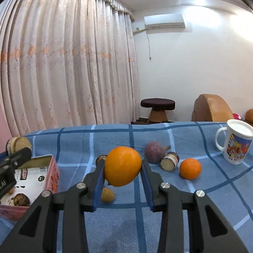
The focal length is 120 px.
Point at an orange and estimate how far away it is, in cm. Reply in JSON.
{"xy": [123, 166], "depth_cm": 9.9}
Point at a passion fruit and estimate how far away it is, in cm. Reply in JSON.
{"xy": [154, 154], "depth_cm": 24.3}
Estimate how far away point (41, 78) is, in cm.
81.4
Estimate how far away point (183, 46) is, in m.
1.623
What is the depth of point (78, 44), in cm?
100.3
